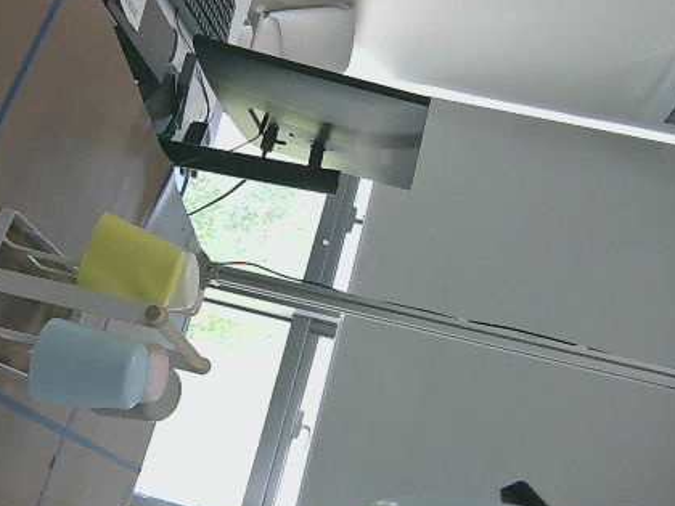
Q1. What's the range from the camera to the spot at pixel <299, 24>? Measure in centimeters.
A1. 244.3 centimeters

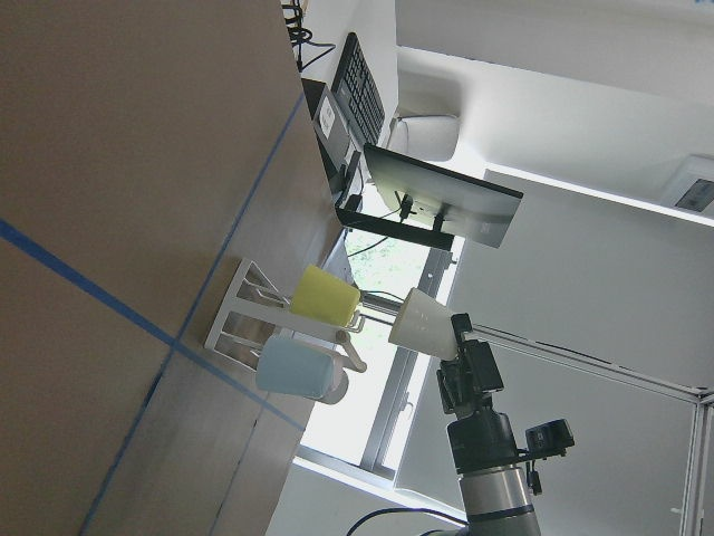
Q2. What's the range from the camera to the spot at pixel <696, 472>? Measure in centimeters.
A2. 119.5 centimeters

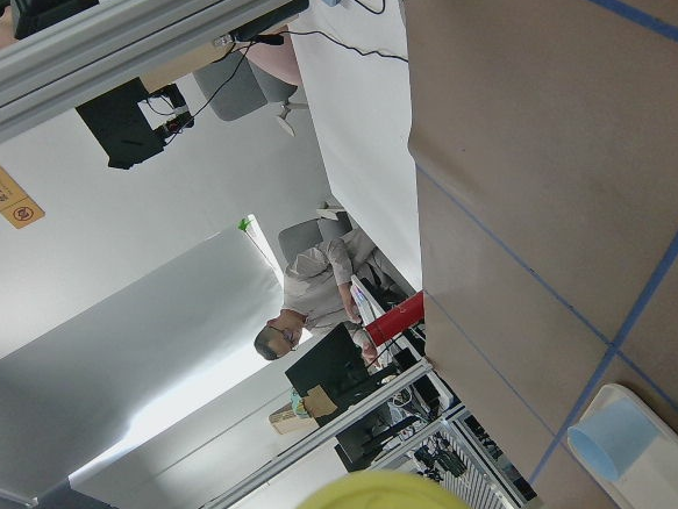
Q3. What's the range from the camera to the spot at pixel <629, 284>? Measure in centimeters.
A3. 56.3 centimeters

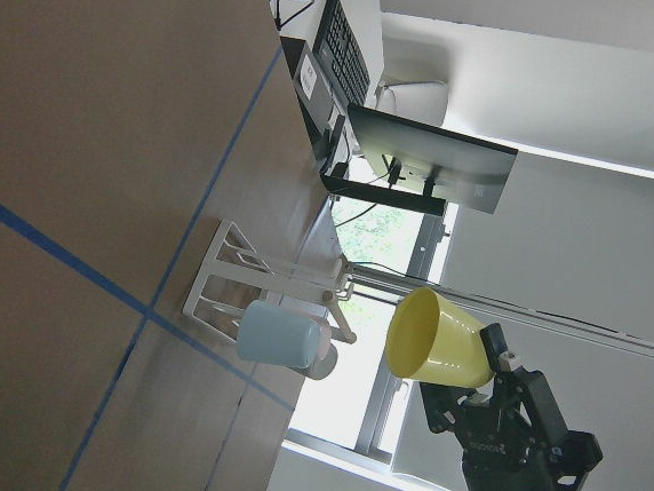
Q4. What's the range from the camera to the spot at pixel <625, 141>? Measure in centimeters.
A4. 247.5 centimeters

